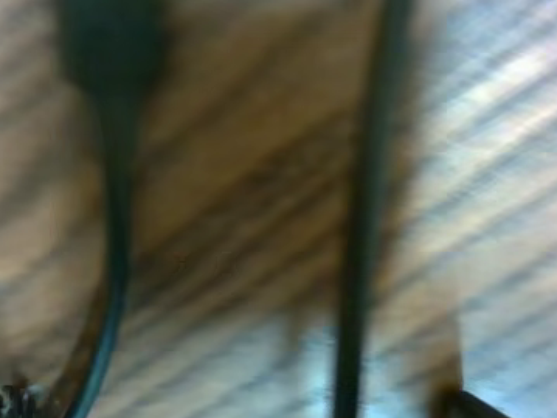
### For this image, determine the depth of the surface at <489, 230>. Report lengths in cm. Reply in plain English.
Estimated at 8.8cm.

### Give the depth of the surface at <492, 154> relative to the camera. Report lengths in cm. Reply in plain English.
Around 8.4cm.

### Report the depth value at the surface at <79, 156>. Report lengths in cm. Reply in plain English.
Estimated at 8.0cm.

